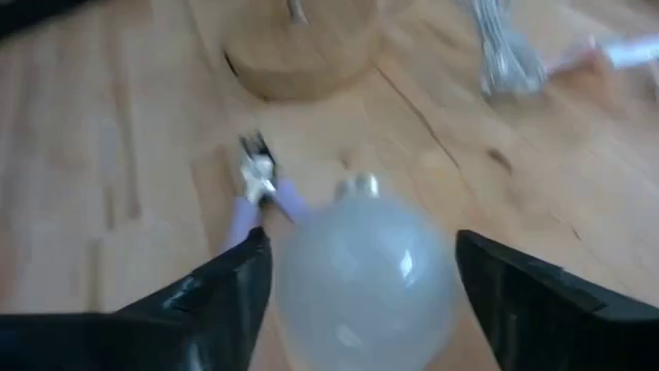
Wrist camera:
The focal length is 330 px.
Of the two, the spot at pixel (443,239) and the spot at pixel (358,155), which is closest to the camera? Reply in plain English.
Pretty sure it's the spot at pixel (443,239).

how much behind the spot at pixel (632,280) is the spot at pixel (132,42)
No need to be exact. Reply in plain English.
Something like 22 centimeters.

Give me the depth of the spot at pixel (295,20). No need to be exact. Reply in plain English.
It's roughly 29 centimeters from the lens.

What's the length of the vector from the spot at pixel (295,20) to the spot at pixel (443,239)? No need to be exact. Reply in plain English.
Around 22 centimeters, point to point.

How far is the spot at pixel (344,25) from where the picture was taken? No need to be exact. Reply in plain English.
28 centimeters, roughly.

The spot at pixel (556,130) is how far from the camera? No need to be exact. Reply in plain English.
It's 23 centimeters away.

